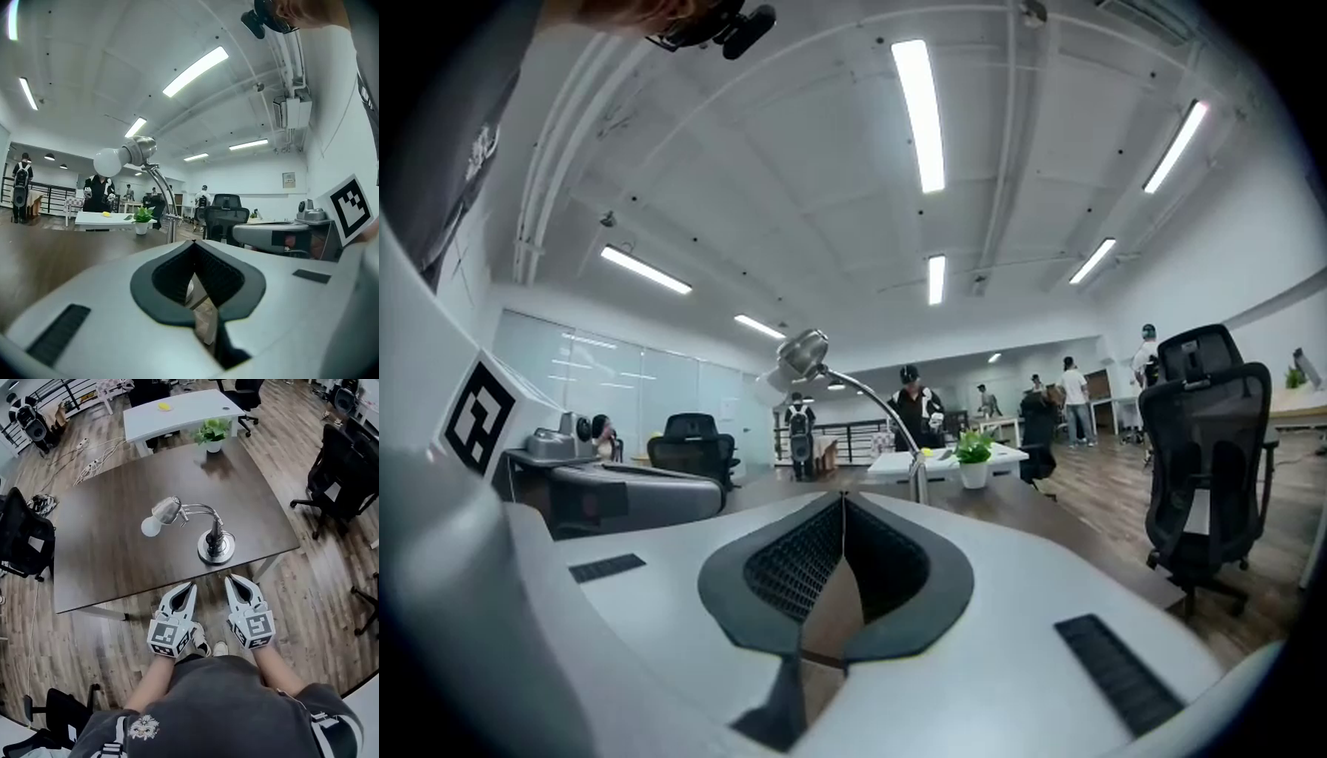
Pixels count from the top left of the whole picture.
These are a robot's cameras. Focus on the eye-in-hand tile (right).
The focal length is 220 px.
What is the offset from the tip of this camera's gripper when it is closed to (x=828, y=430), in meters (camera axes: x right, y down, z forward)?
(-0.541, 1.161, 5.034)

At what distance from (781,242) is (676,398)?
9.597 ft

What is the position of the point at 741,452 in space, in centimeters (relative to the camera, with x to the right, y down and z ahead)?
(-223.6, 146.7, 414.3)

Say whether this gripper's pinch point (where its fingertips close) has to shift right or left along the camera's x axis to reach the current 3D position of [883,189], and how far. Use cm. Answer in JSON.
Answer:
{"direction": "right", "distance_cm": 37.3}

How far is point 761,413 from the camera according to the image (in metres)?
4.959

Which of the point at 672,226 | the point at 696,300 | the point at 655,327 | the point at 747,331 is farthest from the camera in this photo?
the point at 747,331

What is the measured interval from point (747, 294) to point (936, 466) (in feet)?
13.535

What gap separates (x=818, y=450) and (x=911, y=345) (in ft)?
9.097

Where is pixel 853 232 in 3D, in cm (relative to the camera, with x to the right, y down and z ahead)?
(2.4, -205.7, 281.4)

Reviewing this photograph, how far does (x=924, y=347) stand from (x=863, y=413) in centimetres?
201.5

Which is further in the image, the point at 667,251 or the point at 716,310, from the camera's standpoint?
the point at 716,310

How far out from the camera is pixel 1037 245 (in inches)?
104.13

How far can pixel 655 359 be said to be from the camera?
9.217 ft

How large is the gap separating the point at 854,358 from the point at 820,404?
4.898ft

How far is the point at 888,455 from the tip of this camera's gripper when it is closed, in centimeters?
164.5

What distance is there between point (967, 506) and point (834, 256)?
3.580 meters

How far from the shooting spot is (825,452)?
3.989 meters

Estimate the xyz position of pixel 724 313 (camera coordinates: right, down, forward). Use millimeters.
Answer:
(-2689, -1412, 4273)

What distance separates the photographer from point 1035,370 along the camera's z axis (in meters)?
4.271

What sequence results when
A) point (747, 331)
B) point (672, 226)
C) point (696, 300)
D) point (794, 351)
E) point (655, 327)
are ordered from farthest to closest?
point (747, 331) > point (696, 300) > point (655, 327) > point (672, 226) > point (794, 351)

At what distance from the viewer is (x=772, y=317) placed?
4.705 metres

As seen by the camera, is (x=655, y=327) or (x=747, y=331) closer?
(x=655, y=327)

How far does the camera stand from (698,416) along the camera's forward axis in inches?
44.64

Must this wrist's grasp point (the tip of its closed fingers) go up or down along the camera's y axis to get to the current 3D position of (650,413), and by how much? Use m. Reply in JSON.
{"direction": "down", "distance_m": 0.447}

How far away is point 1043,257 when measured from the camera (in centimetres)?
286.8

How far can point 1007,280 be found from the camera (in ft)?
11.729

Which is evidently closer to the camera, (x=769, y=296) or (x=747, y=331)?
(x=769, y=296)
